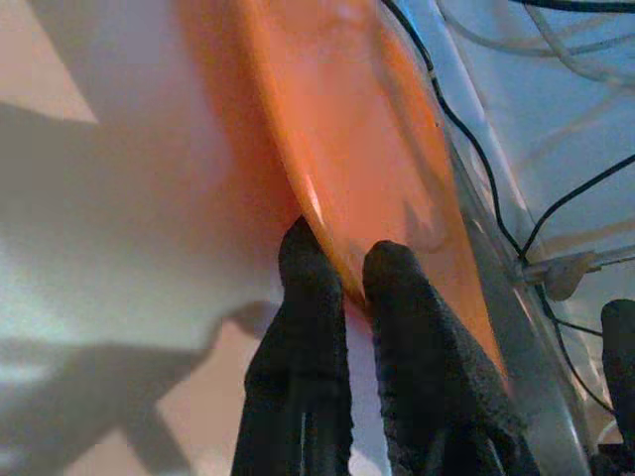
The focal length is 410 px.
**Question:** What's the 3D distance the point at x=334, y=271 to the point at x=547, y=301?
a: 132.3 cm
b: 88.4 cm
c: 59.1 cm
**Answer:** c

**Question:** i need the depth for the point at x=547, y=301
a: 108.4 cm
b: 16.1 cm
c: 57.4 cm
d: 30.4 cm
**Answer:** c

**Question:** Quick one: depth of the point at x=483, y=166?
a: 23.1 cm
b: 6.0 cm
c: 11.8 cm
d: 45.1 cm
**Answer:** d

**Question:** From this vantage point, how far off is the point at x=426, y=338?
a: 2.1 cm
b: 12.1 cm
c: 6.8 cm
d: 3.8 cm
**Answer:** c

